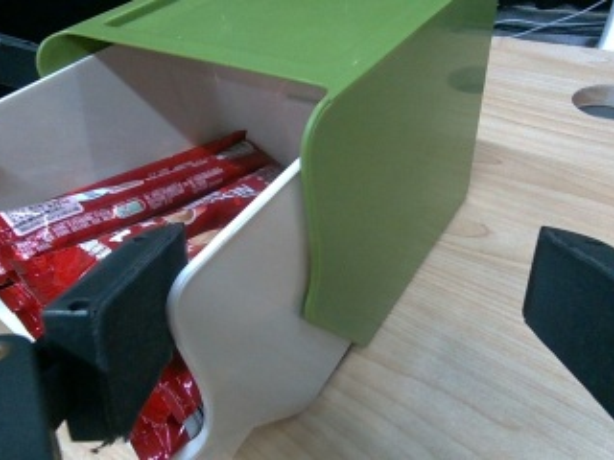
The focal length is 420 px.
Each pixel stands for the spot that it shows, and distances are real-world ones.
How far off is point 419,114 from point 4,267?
0.165 m

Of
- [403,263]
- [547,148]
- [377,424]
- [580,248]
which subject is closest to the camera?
[580,248]

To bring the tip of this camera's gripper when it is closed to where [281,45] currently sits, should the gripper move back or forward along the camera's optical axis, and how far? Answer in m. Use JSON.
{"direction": "forward", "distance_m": 0.022}

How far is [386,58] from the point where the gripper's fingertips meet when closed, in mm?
55

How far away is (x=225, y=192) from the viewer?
0.200 m

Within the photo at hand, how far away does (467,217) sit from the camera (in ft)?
0.790

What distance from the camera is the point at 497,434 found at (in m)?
0.159

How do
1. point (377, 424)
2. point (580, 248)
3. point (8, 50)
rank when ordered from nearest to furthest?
point (580, 248) → point (377, 424) → point (8, 50)

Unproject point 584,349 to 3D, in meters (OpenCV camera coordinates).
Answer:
(0.052, 0.022, 0.076)

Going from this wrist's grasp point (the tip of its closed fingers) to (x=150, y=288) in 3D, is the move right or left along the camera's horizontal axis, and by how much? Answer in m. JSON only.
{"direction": "left", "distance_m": 0.039}

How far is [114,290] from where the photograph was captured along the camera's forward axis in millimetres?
65

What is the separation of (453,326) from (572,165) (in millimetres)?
145

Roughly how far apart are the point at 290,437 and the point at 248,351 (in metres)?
0.087

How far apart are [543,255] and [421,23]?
8.0 cm

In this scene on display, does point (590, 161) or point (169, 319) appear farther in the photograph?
point (590, 161)

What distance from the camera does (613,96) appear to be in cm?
31.5

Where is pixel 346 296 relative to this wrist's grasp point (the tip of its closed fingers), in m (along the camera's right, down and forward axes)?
(0.003, 0.017, 0.038)

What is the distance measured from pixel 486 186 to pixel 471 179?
0.011 metres

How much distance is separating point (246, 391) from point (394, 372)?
8.0 centimetres

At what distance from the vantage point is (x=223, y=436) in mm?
120

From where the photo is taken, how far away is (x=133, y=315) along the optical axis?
0.225 ft

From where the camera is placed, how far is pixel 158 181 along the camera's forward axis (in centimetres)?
19.6

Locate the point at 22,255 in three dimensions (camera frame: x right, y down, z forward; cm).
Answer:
(-11.1, 1.0, 16.3)

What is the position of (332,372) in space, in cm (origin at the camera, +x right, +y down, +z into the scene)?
(1.2, 6.4, 18.7)

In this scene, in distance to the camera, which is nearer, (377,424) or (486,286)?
(377,424)

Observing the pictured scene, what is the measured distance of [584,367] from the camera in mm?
76

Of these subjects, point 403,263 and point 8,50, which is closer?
point 403,263
